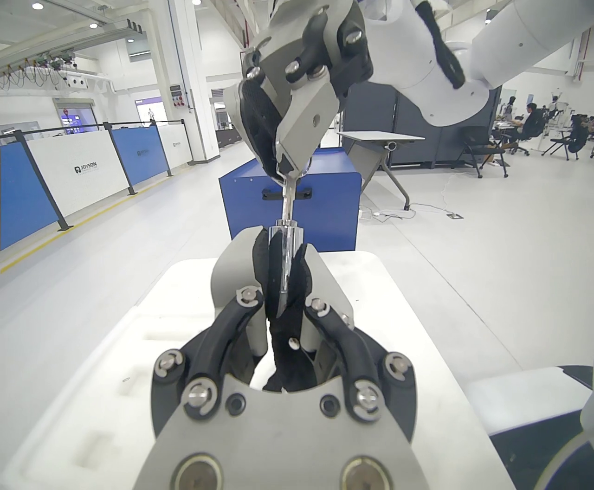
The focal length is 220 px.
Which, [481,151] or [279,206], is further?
[481,151]

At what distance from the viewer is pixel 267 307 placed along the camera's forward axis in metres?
0.115

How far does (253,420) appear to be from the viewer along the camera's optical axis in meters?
0.055

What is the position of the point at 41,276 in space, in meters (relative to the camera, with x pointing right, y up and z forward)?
(-2.115, -0.237, 1.784)

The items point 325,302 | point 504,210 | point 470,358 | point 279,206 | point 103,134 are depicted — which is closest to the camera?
point 325,302

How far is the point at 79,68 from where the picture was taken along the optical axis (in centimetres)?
444.0

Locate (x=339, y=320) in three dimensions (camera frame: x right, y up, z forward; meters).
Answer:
(0.021, -0.027, 0.084)

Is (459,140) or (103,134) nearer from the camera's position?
(103,134)

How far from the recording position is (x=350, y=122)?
3.551m

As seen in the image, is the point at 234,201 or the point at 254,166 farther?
the point at 254,166

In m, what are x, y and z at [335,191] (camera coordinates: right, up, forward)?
(0.143, 0.158, 0.615)

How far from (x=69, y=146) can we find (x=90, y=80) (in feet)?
10.806

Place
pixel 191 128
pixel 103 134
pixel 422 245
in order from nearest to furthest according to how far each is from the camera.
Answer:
pixel 422 245 < pixel 103 134 < pixel 191 128

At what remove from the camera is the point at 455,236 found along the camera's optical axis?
74.99 inches

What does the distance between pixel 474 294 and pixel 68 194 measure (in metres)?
4.467

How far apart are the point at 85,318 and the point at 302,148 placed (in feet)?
5.953

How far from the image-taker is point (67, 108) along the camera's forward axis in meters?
4.194

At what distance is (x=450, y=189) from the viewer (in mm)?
2988

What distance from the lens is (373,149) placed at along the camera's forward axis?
2.297 meters

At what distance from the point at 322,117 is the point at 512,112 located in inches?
298.17

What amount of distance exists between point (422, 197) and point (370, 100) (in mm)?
1798

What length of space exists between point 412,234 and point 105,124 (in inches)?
184.65

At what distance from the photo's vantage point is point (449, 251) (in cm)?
172.2
